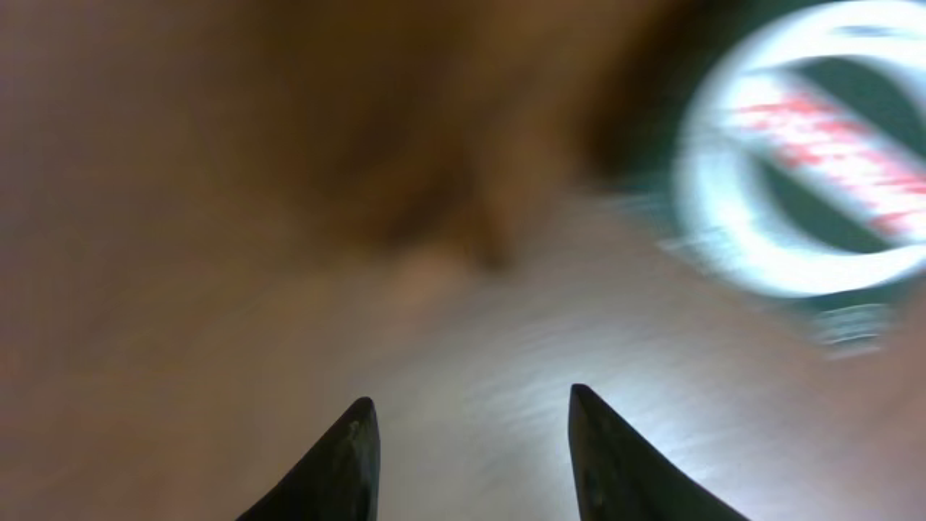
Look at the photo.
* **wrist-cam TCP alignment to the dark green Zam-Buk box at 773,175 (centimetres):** right: 7.7; up: 4.2
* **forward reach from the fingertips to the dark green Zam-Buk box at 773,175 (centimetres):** 4.1
